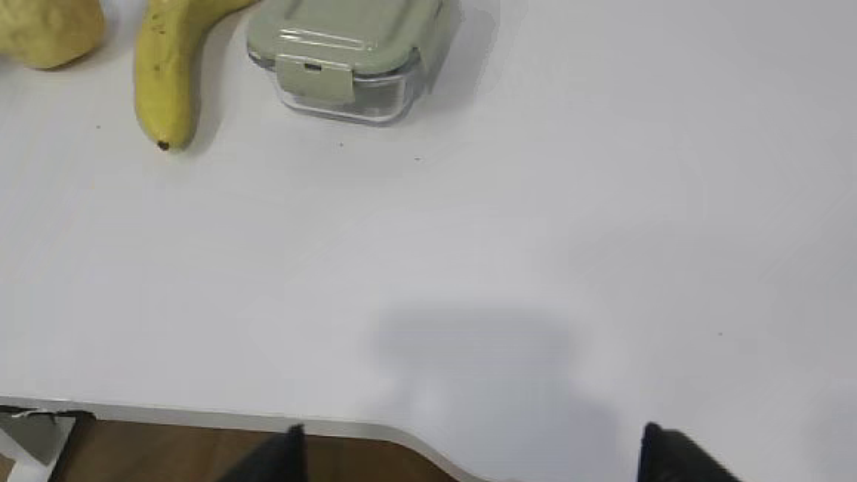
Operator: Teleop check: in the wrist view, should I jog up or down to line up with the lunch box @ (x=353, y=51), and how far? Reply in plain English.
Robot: That's 5 centimetres up, gripper frame.
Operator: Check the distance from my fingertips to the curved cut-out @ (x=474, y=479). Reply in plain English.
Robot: Around 22 centimetres to the curved cut-out @ (x=474, y=479).
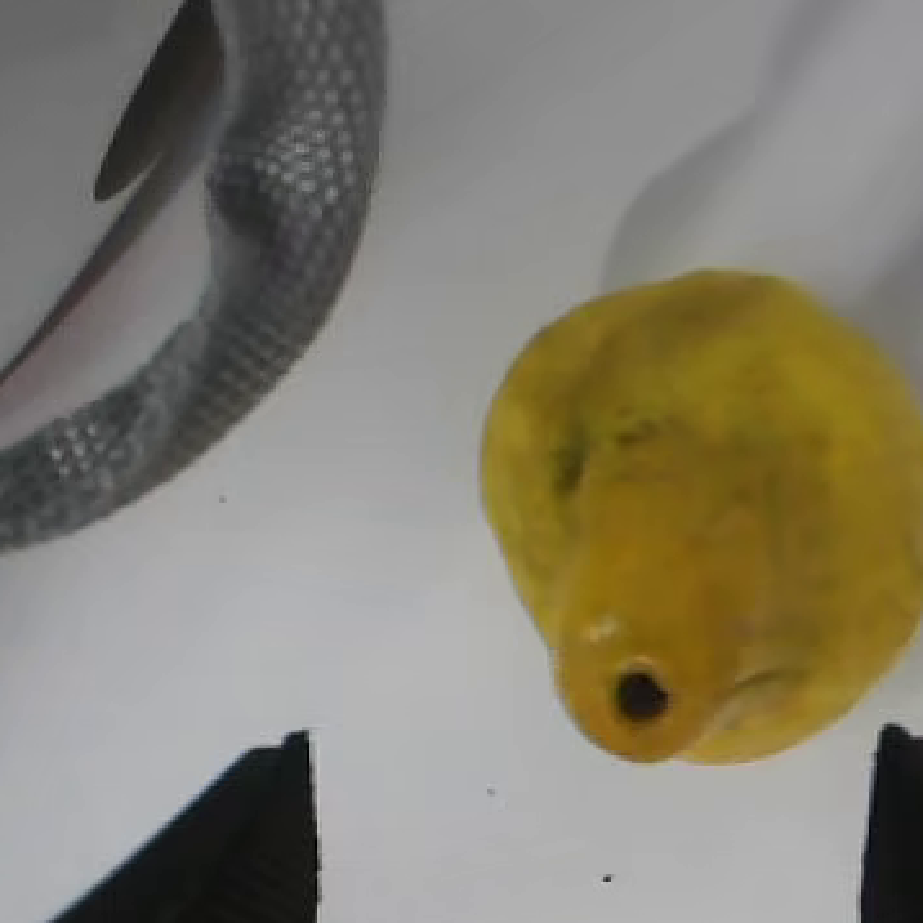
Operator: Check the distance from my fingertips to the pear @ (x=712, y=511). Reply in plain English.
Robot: Around 5 centimetres to the pear @ (x=712, y=511).
